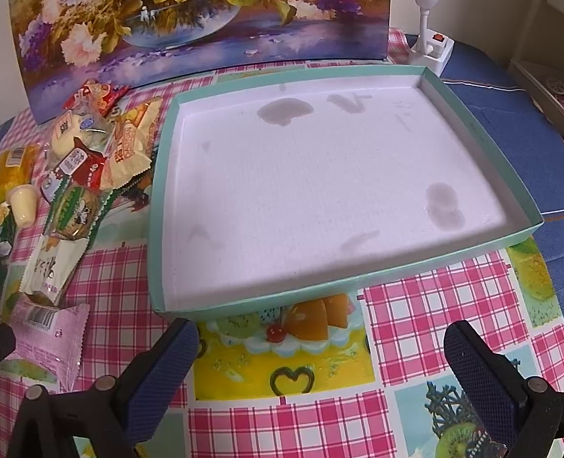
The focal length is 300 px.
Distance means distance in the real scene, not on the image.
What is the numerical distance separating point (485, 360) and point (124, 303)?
0.223 m

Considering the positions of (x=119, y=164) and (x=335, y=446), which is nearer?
(x=335, y=446)

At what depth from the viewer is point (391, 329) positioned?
0.565 feet

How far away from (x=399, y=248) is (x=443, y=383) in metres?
0.100

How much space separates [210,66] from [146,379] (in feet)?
1.277

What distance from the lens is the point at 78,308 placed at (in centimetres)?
19.5

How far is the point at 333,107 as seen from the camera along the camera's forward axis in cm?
28.7

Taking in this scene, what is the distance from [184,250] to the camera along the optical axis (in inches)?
8.40

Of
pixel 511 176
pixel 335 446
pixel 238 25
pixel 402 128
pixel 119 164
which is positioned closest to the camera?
pixel 335 446

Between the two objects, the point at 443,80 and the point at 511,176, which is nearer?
the point at 511,176

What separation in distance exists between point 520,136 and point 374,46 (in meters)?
0.226

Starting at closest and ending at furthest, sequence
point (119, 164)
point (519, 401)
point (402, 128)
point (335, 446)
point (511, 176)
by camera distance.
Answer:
point (519, 401)
point (335, 446)
point (511, 176)
point (119, 164)
point (402, 128)

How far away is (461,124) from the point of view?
9.88 inches

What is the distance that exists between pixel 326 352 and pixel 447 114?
0.893 ft

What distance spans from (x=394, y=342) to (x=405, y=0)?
51.6 cm

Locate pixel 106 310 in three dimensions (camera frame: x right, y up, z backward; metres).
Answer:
(-0.139, -0.061, -0.195)

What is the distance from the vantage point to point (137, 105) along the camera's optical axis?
33.3 centimetres

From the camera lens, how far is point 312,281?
0.193 m

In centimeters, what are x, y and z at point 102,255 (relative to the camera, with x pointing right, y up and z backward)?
(-15.6, -2.2, -22.1)

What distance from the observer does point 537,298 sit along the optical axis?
0.165 metres

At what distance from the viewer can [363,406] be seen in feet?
0.486

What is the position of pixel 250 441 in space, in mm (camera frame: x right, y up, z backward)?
(-23, -125, -142)

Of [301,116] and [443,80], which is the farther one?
[443,80]
